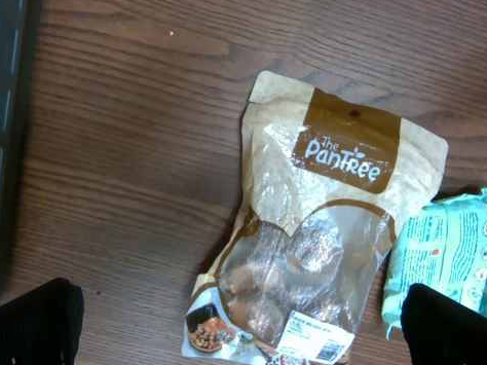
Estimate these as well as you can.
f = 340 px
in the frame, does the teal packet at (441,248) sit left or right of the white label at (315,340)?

right

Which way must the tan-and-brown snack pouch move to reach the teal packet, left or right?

right

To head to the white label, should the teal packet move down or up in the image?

down

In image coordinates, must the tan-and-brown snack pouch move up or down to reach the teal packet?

down

